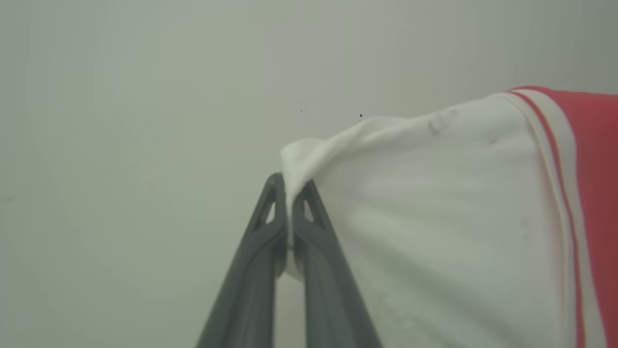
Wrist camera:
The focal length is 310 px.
The depth at point (322, 11) is 13 inches.
Taking depth into account, point (308, 41) and point (194, 89) are 5 inches apart.
Point (308, 41) appears at a camera distance of 13 inches.
Going straight from point (409, 46) to point (200, 14) covers 9 inches.
In terms of distance to the camera, between point (409, 46) and point (171, 37) the larger belongs to point (409, 46).
The 3D distance between point (171, 37) and point (322, 11) comes to 6 inches.
